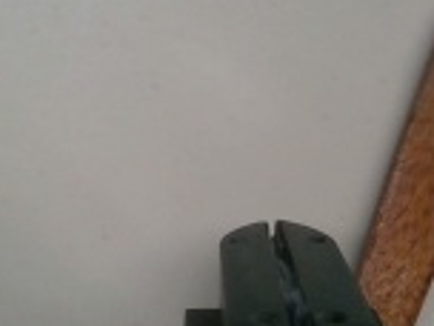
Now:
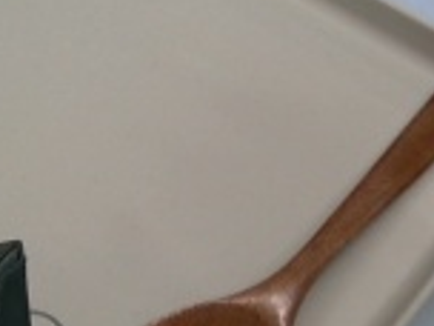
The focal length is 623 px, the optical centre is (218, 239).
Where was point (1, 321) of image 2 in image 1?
on the gripper
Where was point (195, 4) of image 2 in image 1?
out of view
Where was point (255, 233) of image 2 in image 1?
out of view
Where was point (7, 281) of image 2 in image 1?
on the gripper
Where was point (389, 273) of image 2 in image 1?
out of view
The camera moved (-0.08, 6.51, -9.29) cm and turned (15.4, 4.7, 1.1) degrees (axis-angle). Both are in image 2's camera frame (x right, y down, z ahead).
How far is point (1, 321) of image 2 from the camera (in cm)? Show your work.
Same point in image 1: it moves with the camera, so can't triangulate
Depth by eye ≈ 8.4 cm
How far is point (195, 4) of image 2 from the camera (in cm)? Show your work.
Same point in image 1: out of view, so can't triangulate
Depth by eye ≈ 23.8 cm
